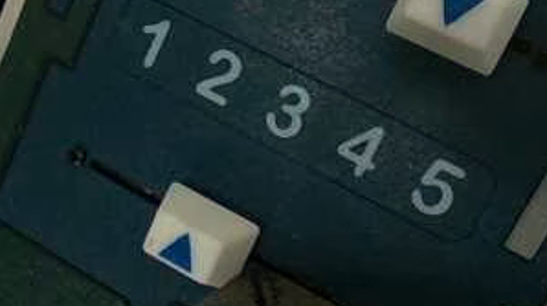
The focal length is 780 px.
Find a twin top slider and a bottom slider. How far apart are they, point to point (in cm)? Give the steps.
Twin top slider: at (457, 11), depth ≈ 12.1 cm
Bottom slider: at (197, 237), depth ≈ 14.0 cm
Gap in the image plane ≈ 5.5 cm
Depth gap = 14.0 - 12.1 = 1.9 cm
Total distance = sqrt(gap in the image plane^2 + depth gap^2) = sqrt(5.5^2 + 1.9^2) = 5.8 cm
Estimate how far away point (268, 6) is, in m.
0.14
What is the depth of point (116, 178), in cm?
15.9
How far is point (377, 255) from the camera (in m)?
0.14
